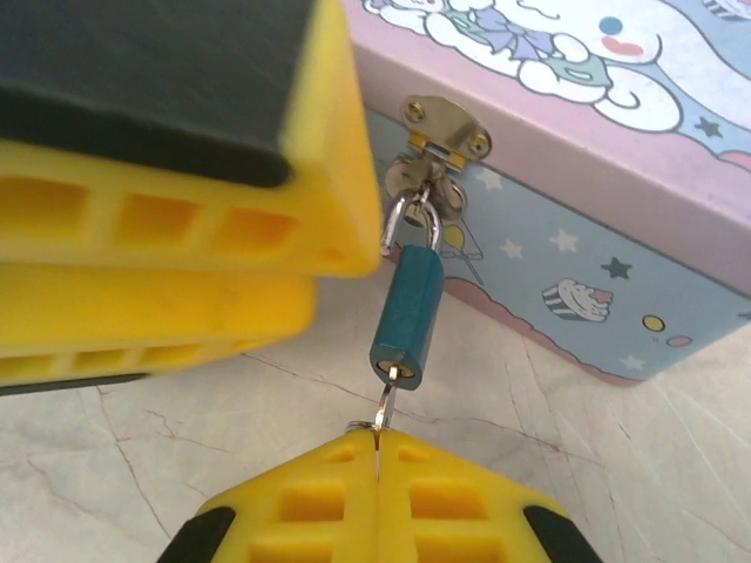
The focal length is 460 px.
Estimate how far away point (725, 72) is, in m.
0.104
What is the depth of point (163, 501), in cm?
11.6
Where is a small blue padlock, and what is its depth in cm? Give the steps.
Location: (400, 346)
Endpoints: (389, 289), (442, 294)
Span in the image = sqrt((442 - 389)^2 + (294 - 289)^2) = 53 px
Physical span: about 1.3 cm
Distance = focal length * physical span / span in the image = 460 * 1.3 / 53 = 11.3 cm
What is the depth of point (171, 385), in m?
0.132
